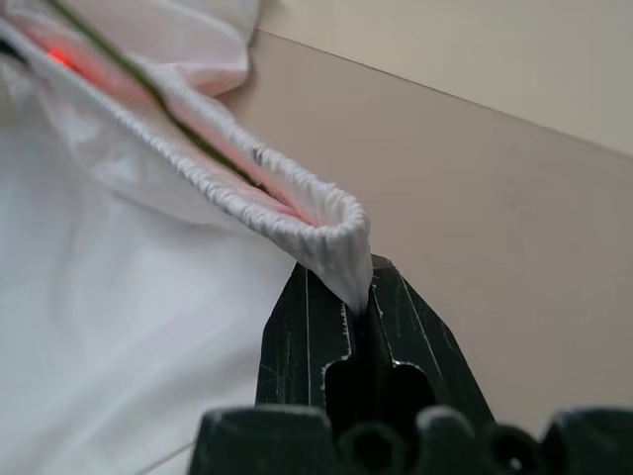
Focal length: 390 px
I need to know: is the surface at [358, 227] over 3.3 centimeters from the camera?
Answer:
yes
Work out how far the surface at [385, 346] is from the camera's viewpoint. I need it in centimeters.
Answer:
Around 6.0 centimeters.
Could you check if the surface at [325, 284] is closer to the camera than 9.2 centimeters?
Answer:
yes
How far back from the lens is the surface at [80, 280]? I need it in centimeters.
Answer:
About 20.0 centimeters from the camera.
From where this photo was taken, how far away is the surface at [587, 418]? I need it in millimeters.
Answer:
It's roughly 49 millimeters from the lens.
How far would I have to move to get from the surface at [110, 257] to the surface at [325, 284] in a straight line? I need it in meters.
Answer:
It's about 0.160 meters.
